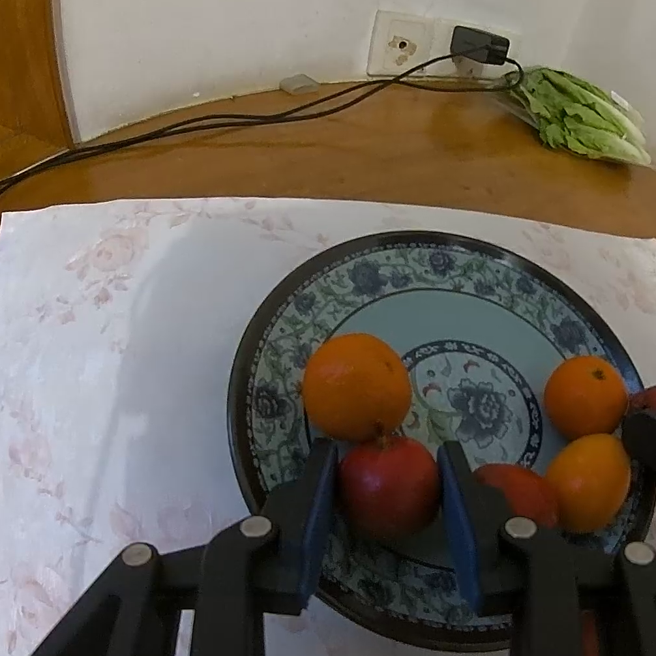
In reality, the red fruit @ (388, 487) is 2.8 cm wide.
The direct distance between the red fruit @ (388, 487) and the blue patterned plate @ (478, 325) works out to 10.1 cm.
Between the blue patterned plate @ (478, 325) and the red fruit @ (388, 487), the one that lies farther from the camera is the blue patterned plate.
